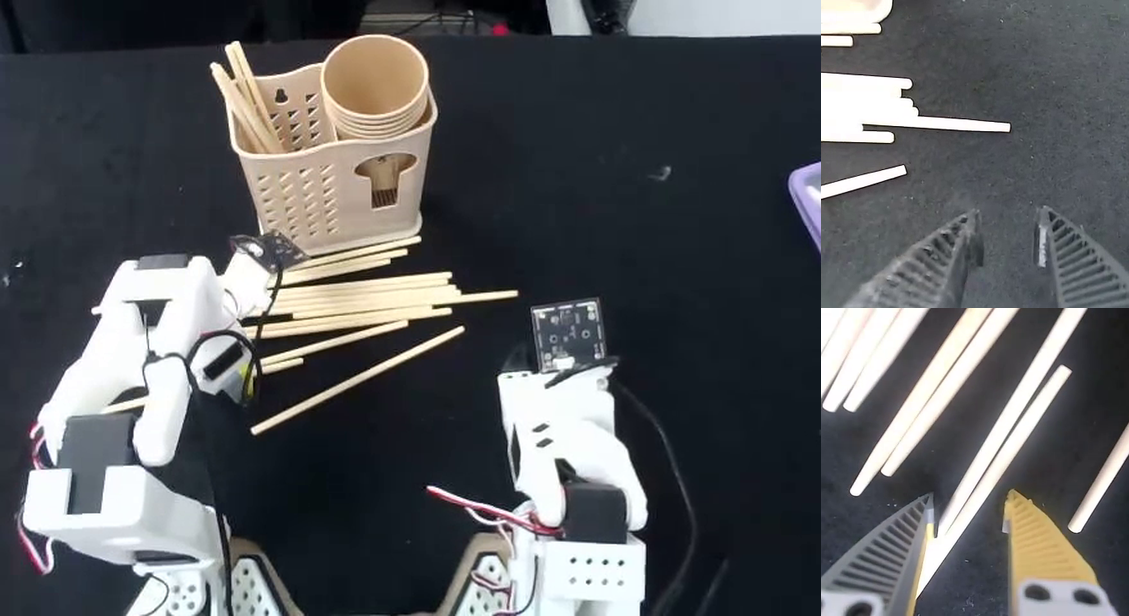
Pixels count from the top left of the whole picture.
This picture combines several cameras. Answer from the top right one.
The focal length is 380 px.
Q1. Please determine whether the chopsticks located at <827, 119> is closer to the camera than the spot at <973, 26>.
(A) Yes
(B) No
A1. (A)

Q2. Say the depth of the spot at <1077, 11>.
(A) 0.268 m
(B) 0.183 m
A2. (A)

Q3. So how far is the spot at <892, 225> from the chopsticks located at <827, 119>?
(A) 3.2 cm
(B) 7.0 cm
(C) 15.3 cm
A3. (B)

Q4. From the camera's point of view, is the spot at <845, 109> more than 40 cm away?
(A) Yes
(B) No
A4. (B)

